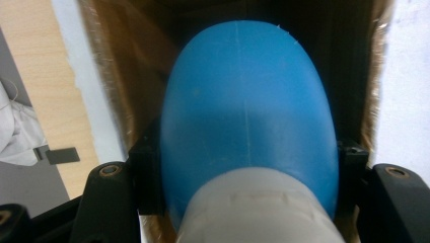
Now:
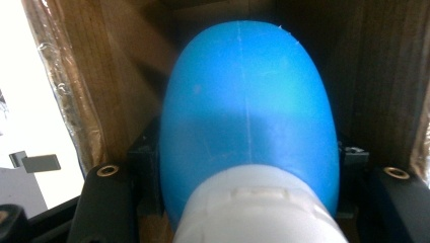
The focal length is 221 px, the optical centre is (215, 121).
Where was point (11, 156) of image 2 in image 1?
[35, 150]
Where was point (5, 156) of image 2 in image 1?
[30, 151]
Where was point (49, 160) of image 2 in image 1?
[69, 152]
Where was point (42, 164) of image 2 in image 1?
[63, 156]
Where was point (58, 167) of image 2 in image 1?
[77, 159]
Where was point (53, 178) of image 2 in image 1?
[73, 169]
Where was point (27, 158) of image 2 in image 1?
[50, 151]
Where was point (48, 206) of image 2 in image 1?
[69, 194]
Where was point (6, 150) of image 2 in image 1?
[32, 144]
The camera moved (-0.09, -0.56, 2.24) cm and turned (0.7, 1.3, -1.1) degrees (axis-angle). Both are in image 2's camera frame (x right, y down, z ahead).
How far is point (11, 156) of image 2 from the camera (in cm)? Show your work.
Match in image 1: (35, 150)
Lens distortion: small
With the camera's turn undone = (35, 150) rotated by (-0.7, -1.3, 1.1) degrees = (26, 150)
Disparity in x = 26 - 11 = 15 px
Pixels from centre = 26 - 215 = -189 px
Depth = (focal length · move right - pixels from centre · move ahead) / disparity = (221 · (-0.09) - (-189) · 2.24) / 15 = (-19.89 - (-423.36)) / 15 = 403.47 / 15 = 26.9 cm
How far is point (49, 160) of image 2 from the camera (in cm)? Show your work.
Match in image 1: (69, 152)
Lens distortion: small
With the camera's turn undone = (69, 152) rotated by (-0.7, -1.3, 1.1) degrees = (61, 152)
Disparity in x = 61 - 49 = 12 px
Pixels from centre = 61 - 215 = -154 px
Depth = (focal length · move right - pixels from centre · move ahead) / disparity = (221 · (-0.09) - (-154) · 2.24) / 12 = (-19.89 - (-344.96)) / 12 = 325.07 / 12 = 27.1 cm
